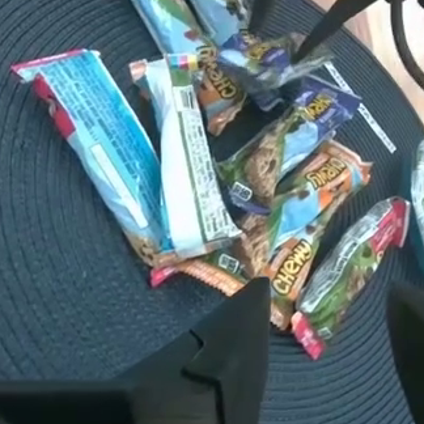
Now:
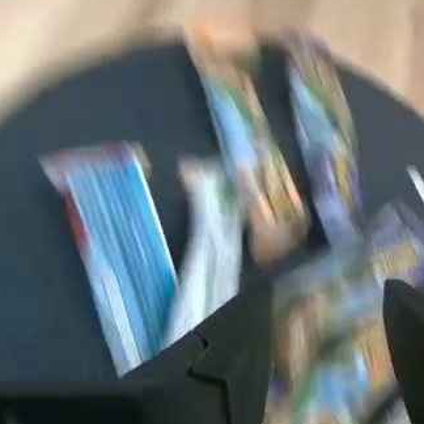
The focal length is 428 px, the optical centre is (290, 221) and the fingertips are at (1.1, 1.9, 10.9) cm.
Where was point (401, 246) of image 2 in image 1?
[317, 98]
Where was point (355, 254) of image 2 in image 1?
[287, 114]
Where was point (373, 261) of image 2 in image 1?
[299, 113]
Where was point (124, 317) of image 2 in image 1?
[125, 190]
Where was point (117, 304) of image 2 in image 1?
[116, 181]
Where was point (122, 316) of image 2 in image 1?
[123, 190]
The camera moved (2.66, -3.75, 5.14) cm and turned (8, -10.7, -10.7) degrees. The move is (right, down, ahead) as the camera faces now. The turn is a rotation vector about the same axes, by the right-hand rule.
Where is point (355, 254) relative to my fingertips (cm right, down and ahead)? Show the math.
Same point in image 1: (287, 114)
Lens distortion: small
Without the rotation = (287, 114) rotated by (-8, 10.7, 10.7) degrees = (381, 183)
Shift in y = 183 - 254 = -71 px
Pixels from centre = 183 - 221 = -38 px
Depth = (focal length * move down - pixels from centre * move ahead) / shift = (428 * (-3.75) - (-38) * 5.14) / (-71) = (-1605 - (-195.32)) / (-71) = -1409.68 / (-71) = 19.9 cm
Right of the camera = (x - centre x) * depth / focal length = (355 - 290) * 19.9 / 428 = 3.0 cm
Down from the camera = (y - centre y) * depth / focal length = (254 - 221) * 19.9 / 428 = 1.5 cm
From the fingertips = (right, down, depth) - fingertips = (3.0, 1.5, 19.9) - (1.1, 1.9, 10.9) = (1.9, -0.4, 9.0) cm
If I closed now, would that point be between the fingertips? no
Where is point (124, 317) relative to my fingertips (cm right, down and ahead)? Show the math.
Same point in image 1: (125, 190)
Lens distortion: small
Without the rotation = (125, 190) rotated by (-8, 10.7, 10.7) degrees = (214, 228)
Shift in x = 214 - 124 = 90 px
Pixels from centre = 214 - 290 = -76 px
Depth = (focal length * move right - pixels from centre * move ahead) / shift = (428 * 2.66 - (-76) * 5.14) / 90 = (1138.48 - (-390.64)) / 90 = 1529.12 / 90 = 17.0 cm
Right of the camera = (x - centre x) * depth / focal length = (124 - 290) * 17.0 / 428 = -6.6 cm
Down from the camera = (y - centre y) * depth / focal length = (317 - 221) * 17.0 / 428 = 3.8 cm
From the fingertips = (right, down, depth) - fingertips = (-6.6, 3.8, 17.0) - (1.1, 1.9, 10.9) = (-7.7, 1.9, 6.1) cm
If I closed now, would that point be between the fingertips? no
